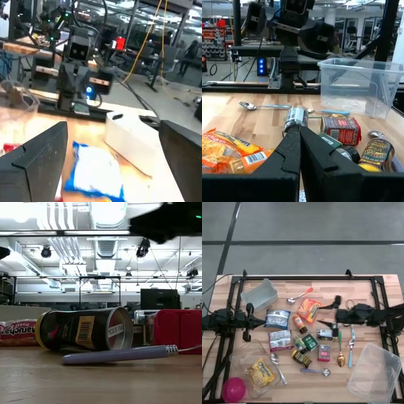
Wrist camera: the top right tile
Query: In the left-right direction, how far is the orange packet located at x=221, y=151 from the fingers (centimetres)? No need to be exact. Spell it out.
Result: Left twelve centimetres.
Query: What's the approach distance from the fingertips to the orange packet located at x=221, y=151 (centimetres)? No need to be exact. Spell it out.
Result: Eighteen centimetres.
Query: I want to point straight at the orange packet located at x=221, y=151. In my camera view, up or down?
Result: Down.
